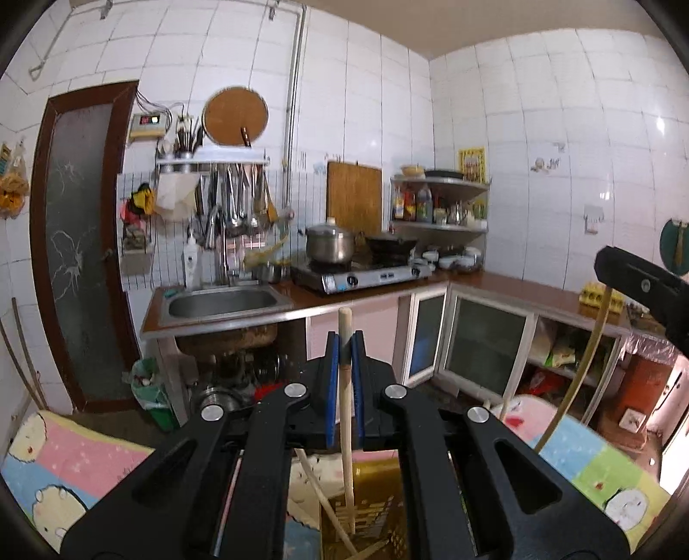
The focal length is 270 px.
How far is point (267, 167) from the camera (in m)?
1.337
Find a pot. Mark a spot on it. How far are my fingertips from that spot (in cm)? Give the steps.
Where the fingertips would meet: at (343, 344), depth ≈ 13.1 cm
Pot: at (328, 244), depth ≈ 121.4 cm
Ahead = object depth - fingertip depth = 121.4 - 13.1 = 108.3 cm
Right of the fingertips ≈ -7.1 cm
Down from the fingertips ≈ -17.4 cm
Total distance = √(ahead² + right² + down²) = √(108.3² + (-7.1)² + (-17.4)²) = 109.9 cm
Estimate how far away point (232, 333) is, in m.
0.903
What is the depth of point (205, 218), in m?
1.170
